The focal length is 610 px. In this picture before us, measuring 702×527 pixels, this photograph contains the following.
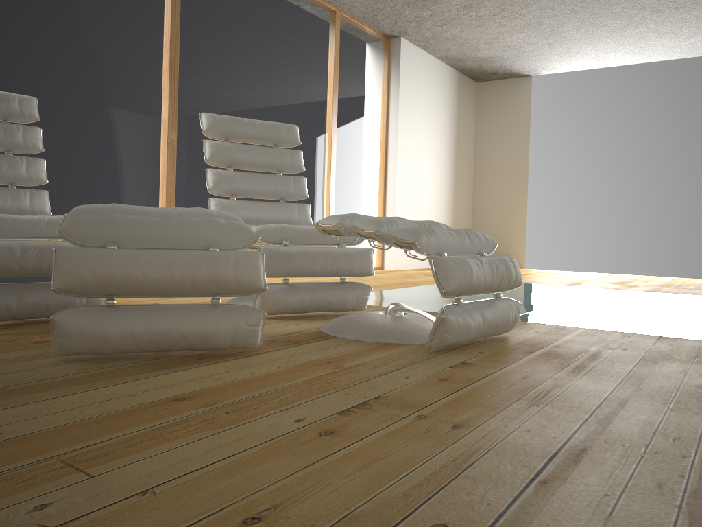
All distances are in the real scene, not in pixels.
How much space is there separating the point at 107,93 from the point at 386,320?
2.49m

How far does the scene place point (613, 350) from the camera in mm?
2027

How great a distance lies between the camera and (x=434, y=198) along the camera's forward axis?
23.6ft

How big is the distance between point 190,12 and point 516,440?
3926 millimetres

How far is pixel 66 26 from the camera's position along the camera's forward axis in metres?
3.44

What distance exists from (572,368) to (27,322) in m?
1.87

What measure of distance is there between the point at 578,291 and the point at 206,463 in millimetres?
3927

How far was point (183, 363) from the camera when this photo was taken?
5.34ft

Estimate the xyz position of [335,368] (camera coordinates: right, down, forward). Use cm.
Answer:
(-4, 33, 162)

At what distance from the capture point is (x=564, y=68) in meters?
7.33

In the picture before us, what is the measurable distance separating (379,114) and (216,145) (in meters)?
3.51

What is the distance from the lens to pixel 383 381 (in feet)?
4.92

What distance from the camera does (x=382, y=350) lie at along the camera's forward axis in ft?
6.22

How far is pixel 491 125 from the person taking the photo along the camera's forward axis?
8006 millimetres

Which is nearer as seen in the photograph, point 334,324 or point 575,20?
point 334,324

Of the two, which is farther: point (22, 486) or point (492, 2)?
point (492, 2)

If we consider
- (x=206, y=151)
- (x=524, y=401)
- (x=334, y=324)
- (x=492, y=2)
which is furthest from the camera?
(x=492, y=2)

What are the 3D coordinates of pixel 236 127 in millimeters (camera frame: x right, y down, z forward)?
(-597, -613, 3178)

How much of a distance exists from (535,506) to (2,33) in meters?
3.43

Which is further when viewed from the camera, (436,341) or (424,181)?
(424,181)

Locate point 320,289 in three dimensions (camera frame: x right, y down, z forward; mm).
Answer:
(-131, 189, 2619)

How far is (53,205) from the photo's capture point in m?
3.42

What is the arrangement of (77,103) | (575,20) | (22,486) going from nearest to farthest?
(22,486) → (77,103) → (575,20)
